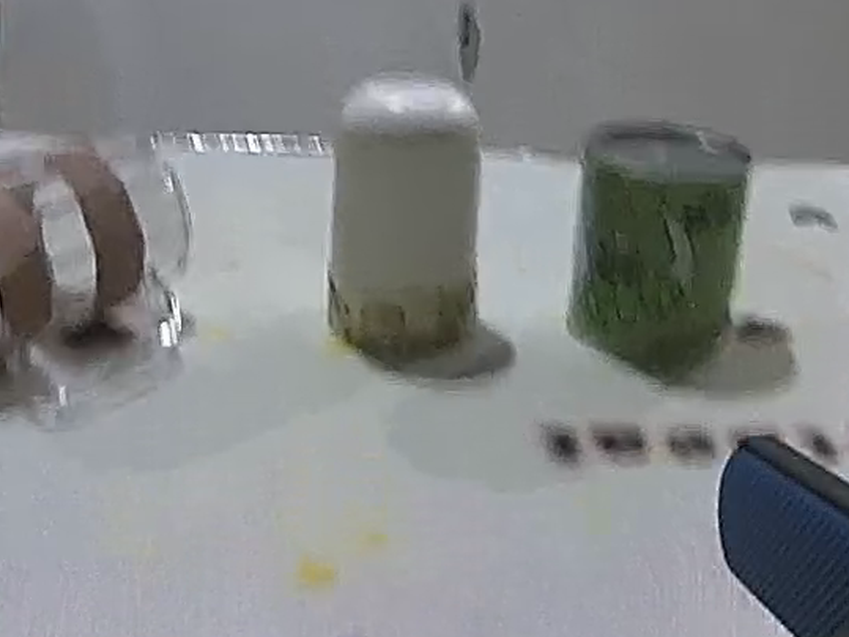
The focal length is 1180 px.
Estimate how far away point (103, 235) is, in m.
0.46
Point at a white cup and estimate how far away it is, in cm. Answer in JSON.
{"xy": [404, 213], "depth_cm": 47.1}
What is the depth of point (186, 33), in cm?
134.4
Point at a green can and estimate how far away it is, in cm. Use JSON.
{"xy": [656, 245], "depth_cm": 45.4}
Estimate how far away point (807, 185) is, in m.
0.69
